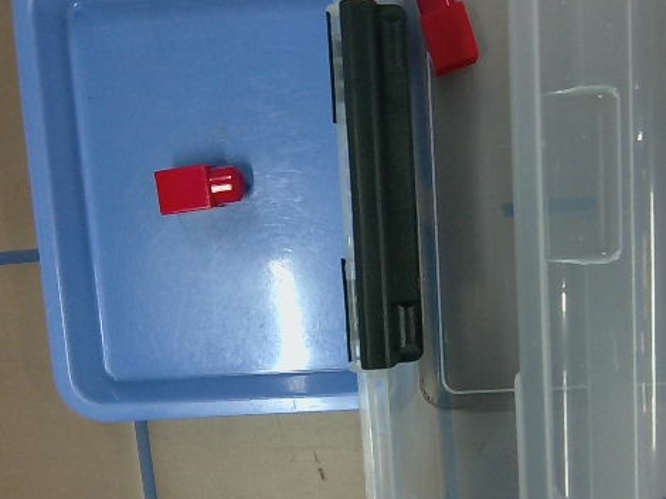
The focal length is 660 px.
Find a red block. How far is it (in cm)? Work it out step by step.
Position in the image: (447, 29)
Opposite edges: (423, 33), (467, 18)
Span in pixels = √((467 - 423)² + (33 - 18)²) = 46 px
Physical span ≈ 3.1 cm
Distance from the camera = focal length · physical span / span in pixels = 660 · 3.1 / 46 = 44.5 cm
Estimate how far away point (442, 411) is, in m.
0.501
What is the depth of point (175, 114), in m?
0.485
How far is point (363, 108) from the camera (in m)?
0.315
